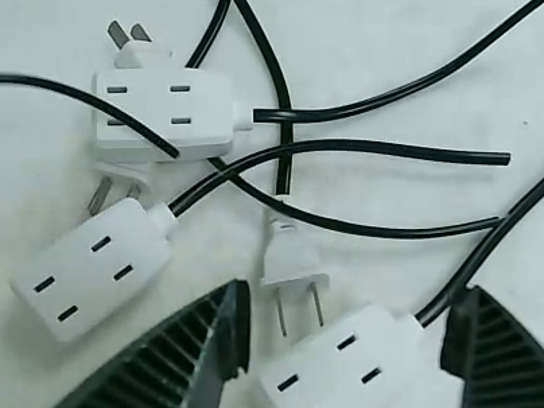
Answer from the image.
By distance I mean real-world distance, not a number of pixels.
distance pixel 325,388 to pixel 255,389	3.2 cm.
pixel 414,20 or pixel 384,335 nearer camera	Pixel 384,335.
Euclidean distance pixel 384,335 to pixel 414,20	14.2 cm.
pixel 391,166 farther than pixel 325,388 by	5.3 cm.
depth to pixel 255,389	20.2 cm.
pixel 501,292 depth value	20.8 cm.
